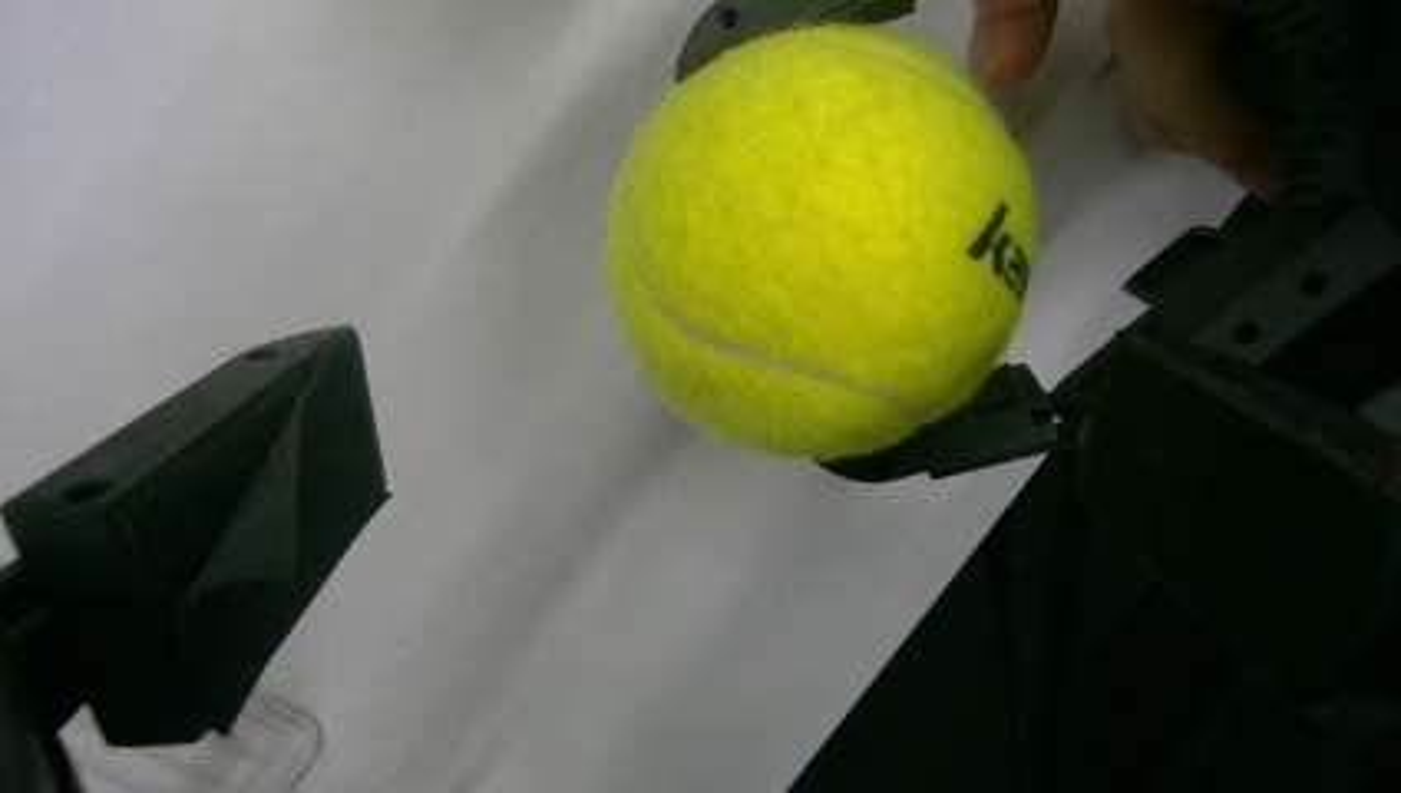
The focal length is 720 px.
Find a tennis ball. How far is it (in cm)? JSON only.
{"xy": [824, 213], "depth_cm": 9.1}
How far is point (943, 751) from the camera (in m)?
0.213
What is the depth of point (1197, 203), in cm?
19.7
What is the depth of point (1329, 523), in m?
0.060
